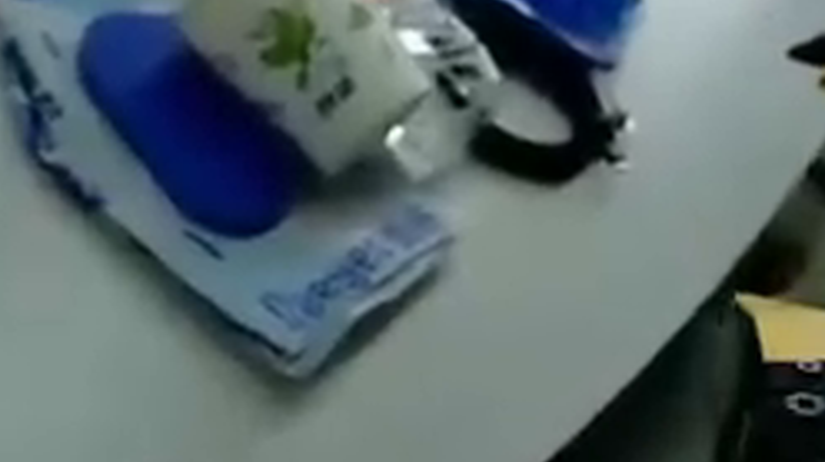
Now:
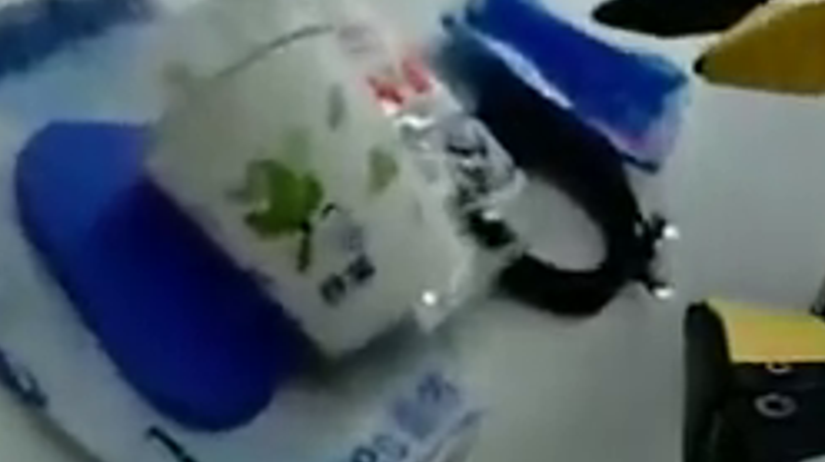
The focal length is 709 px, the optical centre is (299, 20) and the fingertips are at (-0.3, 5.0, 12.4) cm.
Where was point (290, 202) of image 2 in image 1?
[292, 38]
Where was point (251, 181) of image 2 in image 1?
[262, 24]
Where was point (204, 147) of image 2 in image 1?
[226, 5]
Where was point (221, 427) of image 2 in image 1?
[242, 234]
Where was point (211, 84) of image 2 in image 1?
out of view
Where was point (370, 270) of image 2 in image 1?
[352, 88]
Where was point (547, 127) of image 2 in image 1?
[522, 41]
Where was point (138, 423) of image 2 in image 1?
[175, 226]
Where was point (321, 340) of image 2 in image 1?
[318, 160]
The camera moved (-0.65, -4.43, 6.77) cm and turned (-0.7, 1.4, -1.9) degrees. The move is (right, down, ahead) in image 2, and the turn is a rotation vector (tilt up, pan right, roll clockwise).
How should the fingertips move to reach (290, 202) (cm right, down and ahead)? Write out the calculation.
In image 1: (292, 38)
Lens distortion: small
Corrected for the turn = (292, 38) rotated by (0.7, -1.4, 1.9) degrees = (274, 29)
Disparity in y = 29 - 202 = -173 px
Pixels from centre = 29 - 20 = 9 px
Depth = (focal length * move down - pixels from centre * move ahead) / disparity = (709 * (-4.43) - 9 * 6.77) / (-173) = (-3140.87 - 60.93) / (-173) = -3201.8 / (-173) = 18.5 cm
Right of the camera ~ -0.2 cm
Down from the camera ~ 4.9 cm
From the fingertips = (right, down, depth) - fingertips = (-0.2, 4.9, 18.5) - (-0.3, 5.0, 12.4) = (0.1, -0.1, 6.1) cm
Between the fingers? no
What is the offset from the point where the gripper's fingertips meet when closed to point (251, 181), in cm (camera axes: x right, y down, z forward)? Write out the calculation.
In image 1: (262, 24)
Lens distortion: small
Corrected for the turn = (262, 24) rotated by (0.7, -1.4, 1.9) degrees = (245, 14)
Disparity in y = 14 - 181 = -167 px
Pixels from centre = 14 - 20 = -6 px
Depth = (focal length * move down - pixels from centre * move ahead) / disparity = (709 * (-4.43) - (-6) * 6.77) / (-167) = (-3140.87 - (-40.62)) / (-167) = -3100.25 / (-167) = 18.6 cm
Right of the camera = (x - centre x) * depth / focal length = (251 - 299) * 18.6 / 709 = -1.3 cm
Down from the camera = (y - centre y) * depth / focal length = (181 - 20) * 18.6 / 709 = 4.2 cm
From the fingertips = (right, down, depth) - fingertips = (-1.3, 4.2, 18.6) - (-0.3, 5.0, 12.4) = (-1.0, -0.8, 6.2) cm
Between the fingers? no
